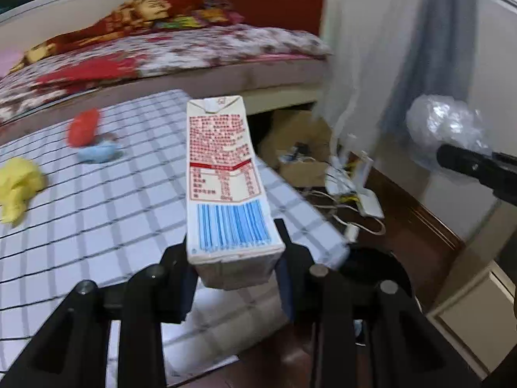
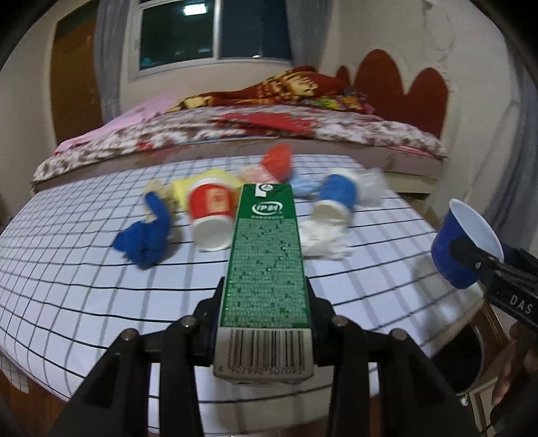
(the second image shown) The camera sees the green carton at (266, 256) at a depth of 4.0 inches.
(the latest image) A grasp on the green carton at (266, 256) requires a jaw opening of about 1.5 inches.
